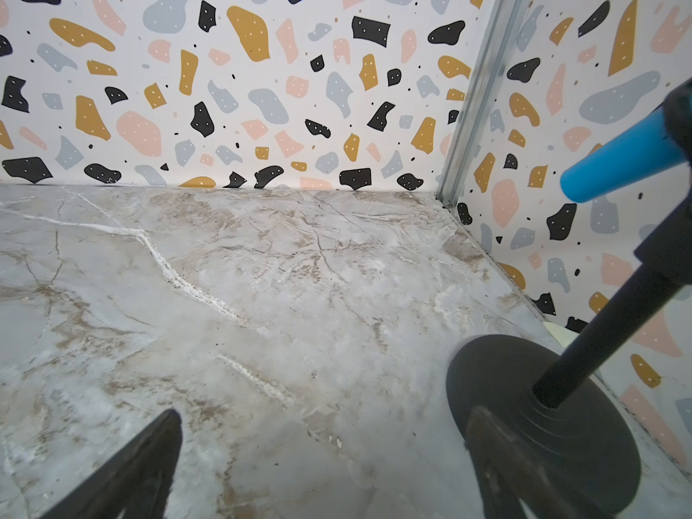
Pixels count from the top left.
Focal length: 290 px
Estimate, in the real 3D scene, the distance from the black round stand at (545,427) to the blue microphone at (617,157).

Around 152 mm, point to point.

Please give distance of the spot at (578,309) from the spot at (527,250).

approx 86 mm

depth check: the black round stand at (545,427) vs the blue microphone at (617,157), which is farther

The black round stand is farther.

